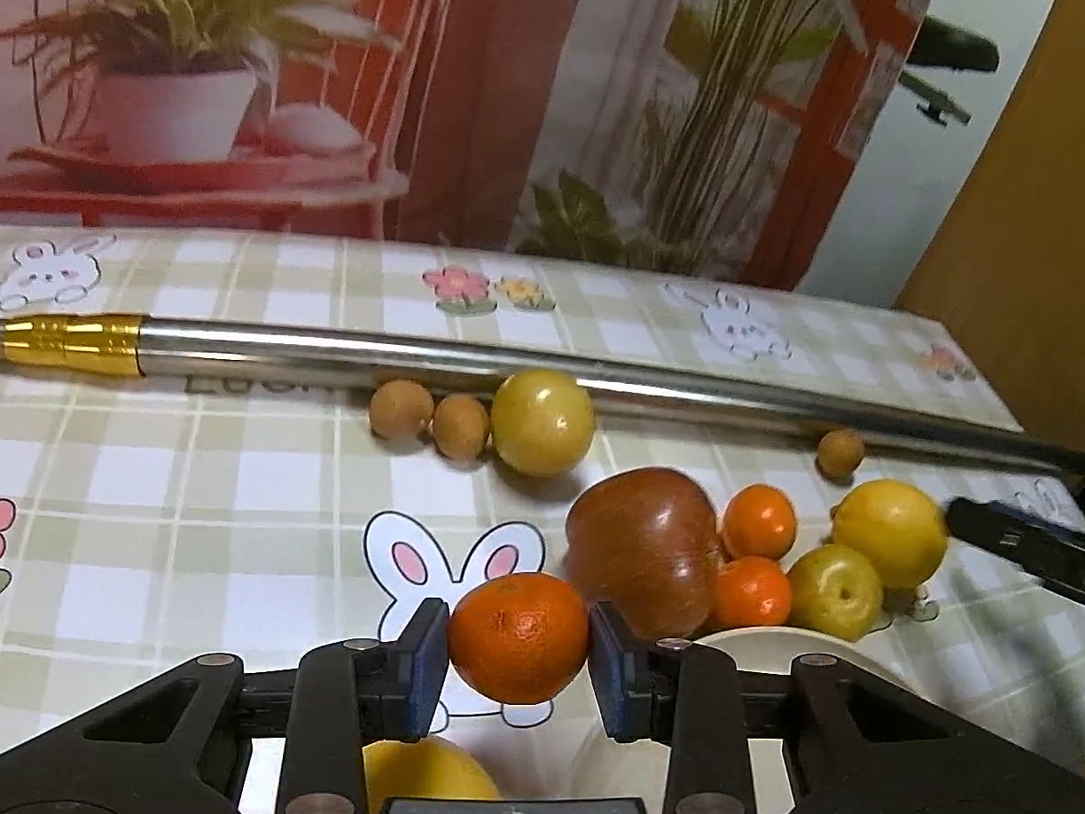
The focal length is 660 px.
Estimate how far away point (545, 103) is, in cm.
54.9
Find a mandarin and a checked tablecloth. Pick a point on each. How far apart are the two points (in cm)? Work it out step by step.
Mandarin: at (519, 639), depth ≈ 14.1 cm
Checked tablecloth: at (129, 497), depth ≈ 24.1 cm
Offset across the image ≈ 16.1 cm
Depth offset = 24.1 - 14.1 = 10.0 cm
Straight-line distance = √(offset across the image² + depth offset²) = √(16.1² + 10.0²) = 19.0 cm
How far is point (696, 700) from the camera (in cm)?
8.7
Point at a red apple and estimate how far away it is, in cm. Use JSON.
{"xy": [648, 546], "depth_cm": 22.2}
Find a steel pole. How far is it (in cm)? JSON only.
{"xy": [617, 382], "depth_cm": 32.7}
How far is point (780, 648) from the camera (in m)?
0.24
